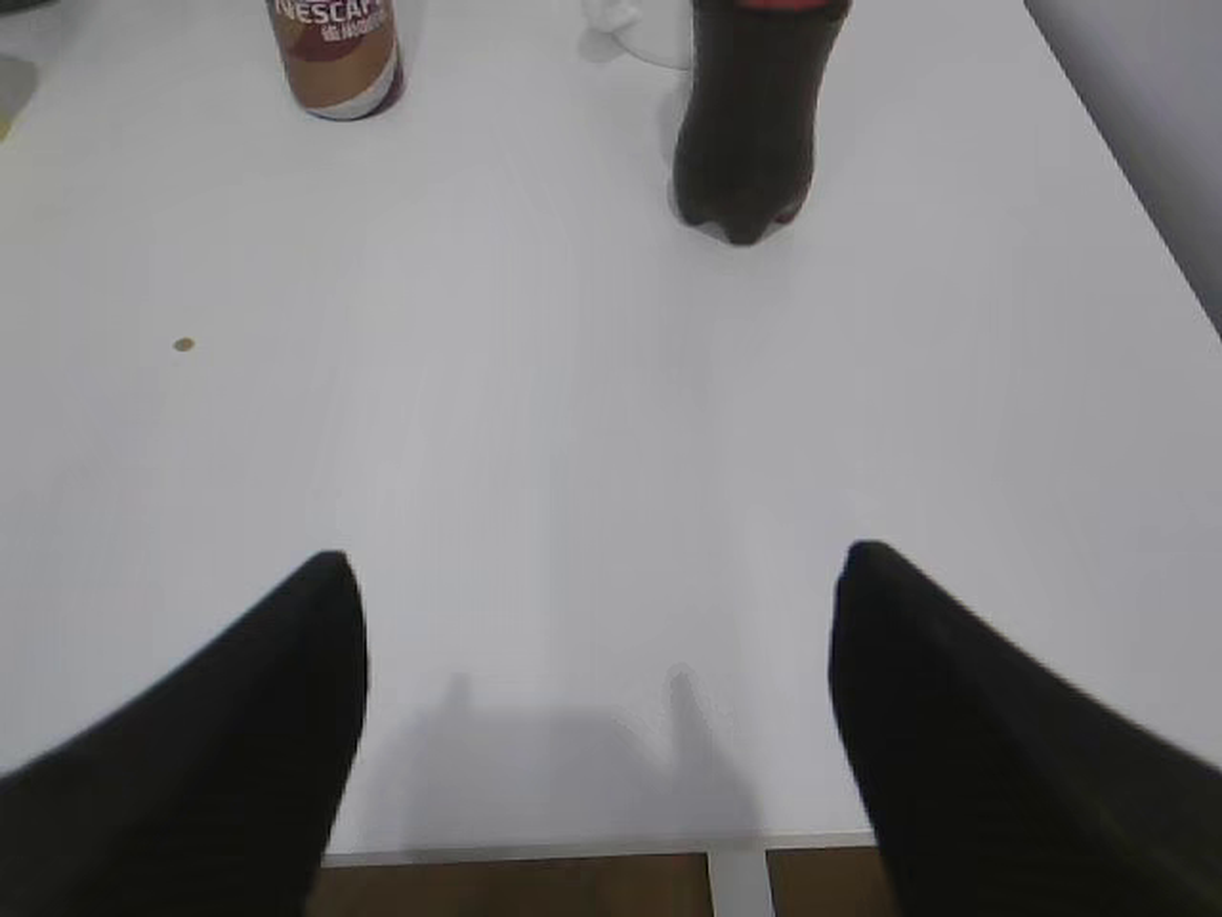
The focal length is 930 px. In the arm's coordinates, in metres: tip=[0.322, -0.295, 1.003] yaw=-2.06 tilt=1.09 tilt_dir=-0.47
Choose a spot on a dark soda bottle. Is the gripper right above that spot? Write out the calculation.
Dark soda bottle: at (751, 115)
Spot straight below the gripper: (624, 908)
Gap right in the image ≈ 0.057 m
Gap up in the image ≈ 0.254 m
Image right, in the arm's axes = (cos(yaw), sin(yaw)) = (cos(-2.06), sin(-2.06)) = (-0.470, -0.883)
Image up, in the arm's axes = (-sin(yaw), cos(yaw)) = (0.883, -0.470)
Move = gap right · image right + gap up · image up = 0.057 · (-0.470, -0.883) + 0.254 · (0.883, -0.470) = (0.197, -0.170) m
Goal = tip + move = (0.322, -0.295) + (0.197, -0.170) = (0.519, -0.465) m
Distance to move = √(0.197² + (-0.170)²) = 0.260 m
Lined up (within 0.02 m)? 0.260 ≥ 0.02, so no
